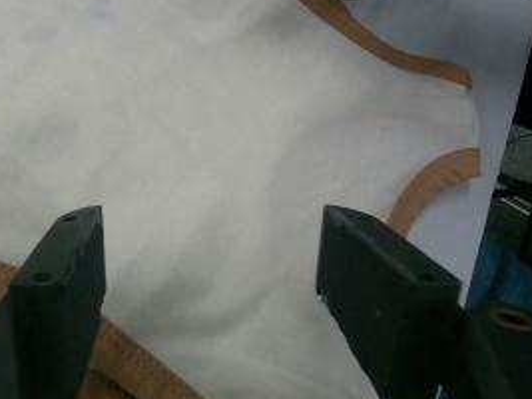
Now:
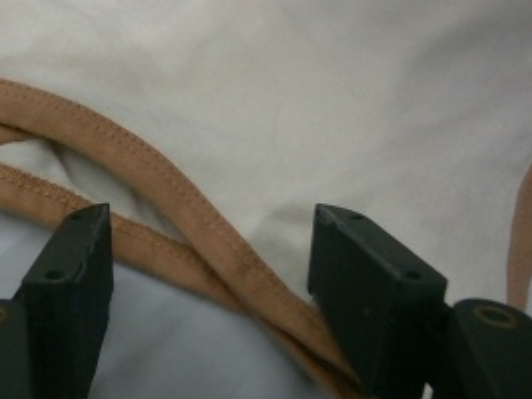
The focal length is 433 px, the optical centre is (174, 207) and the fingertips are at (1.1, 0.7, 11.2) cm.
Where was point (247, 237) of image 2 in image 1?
[159, 357]
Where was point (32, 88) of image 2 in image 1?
out of view
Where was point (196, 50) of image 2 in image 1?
[91, 182]
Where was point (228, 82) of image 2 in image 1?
[124, 208]
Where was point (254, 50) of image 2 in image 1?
[143, 174]
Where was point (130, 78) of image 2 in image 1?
[33, 220]
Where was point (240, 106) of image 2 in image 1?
[137, 230]
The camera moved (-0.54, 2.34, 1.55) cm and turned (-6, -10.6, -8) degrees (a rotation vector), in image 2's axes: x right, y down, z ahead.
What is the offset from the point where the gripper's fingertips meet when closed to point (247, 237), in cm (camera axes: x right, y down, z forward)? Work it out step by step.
Match in image 1: (159, 357)
Lens distortion: small
Without the rotation = (159, 357) rotated by (6, 10.6, 8) degrees = (221, 311)
Disparity in y = 311 - 237 = 74 px
Pixels from centre = 311 - 207 = 104 px
Depth = (focal length * move down - pixels from centre * move ahead) / disparity = (433 * 2.34 - 104 * 1.55) / 74 = (1013.22 - 161.2) / 74 = 852.02 / 74 = 11.5 cm
Right of the camera = (x - centre x) * depth / focal length = (247 - 174) * 11.5 / 433 = 1.9 cm
Down from the camera = (y - centre y) * depth / focal length = (237 - 207) * 11.5 / 433 = 0.8 cm
From the fingertips = (right, down, depth) - fingertips = (1.9, 0.8, 11.5) - (1.1, 0.7, 11.2) = (0.8, 0.1, 0.3) cm
Is that point where the fingertips would close? yes
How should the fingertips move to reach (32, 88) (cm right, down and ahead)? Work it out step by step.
Match in image 1: out of view, so can't triangulate
Estimated depth ~ 12.0 cm
Right of the camera = (x - centre x) * depth / focal length = (32 - 174) * 12.0 / 433 = -3.9 cm
Down from the camera = (y - centre y) * depth / focal length = (88 - 207) * 12.0 / 433 = -3.3 cm
From the fingertips = (right, down, depth) - fingertips = (-3.9, -3.3, 12.0) - (1.1, 0.7, 11.2) = (-5.0, -4.0, 0.8) cm
Is that point where the fingertips would close? no
